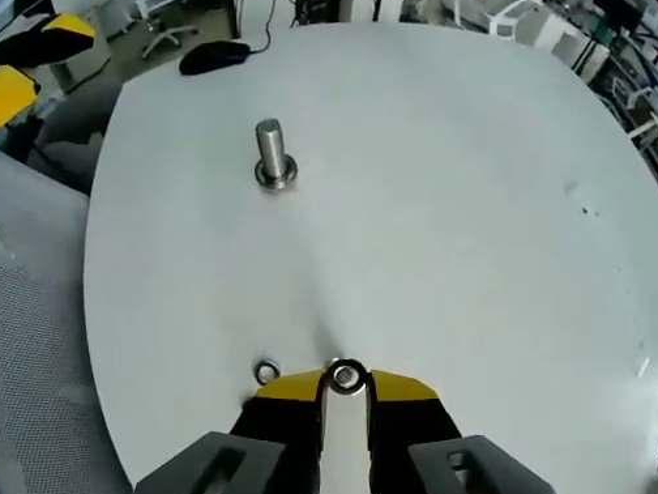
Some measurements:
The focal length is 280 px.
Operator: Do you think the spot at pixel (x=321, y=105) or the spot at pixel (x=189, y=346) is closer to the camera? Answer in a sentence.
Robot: Weighing the spot at pixel (x=321, y=105) against the spot at pixel (x=189, y=346) for camera distance, the nearer is the spot at pixel (x=189, y=346).
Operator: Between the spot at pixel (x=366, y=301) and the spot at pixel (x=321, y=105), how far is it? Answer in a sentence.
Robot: Measured point to point, the spot at pixel (x=321, y=105) and the spot at pixel (x=366, y=301) are 8.8in apart.
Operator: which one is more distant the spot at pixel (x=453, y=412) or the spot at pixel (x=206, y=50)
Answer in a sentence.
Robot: Ranking the spot at pixel (x=453, y=412) and the spot at pixel (x=206, y=50) by depth, the farther comes out as the spot at pixel (x=206, y=50).
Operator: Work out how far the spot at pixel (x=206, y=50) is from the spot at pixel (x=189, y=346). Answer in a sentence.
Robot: The vector from the spot at pixel (x=206, y=50) to the spot at pixel (x=189, y=346) has a length of 15.4in.
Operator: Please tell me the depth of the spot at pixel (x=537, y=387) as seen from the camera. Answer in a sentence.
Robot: The spot at pixel (x=537, y=387) has a depth from the camera of 6.8in.
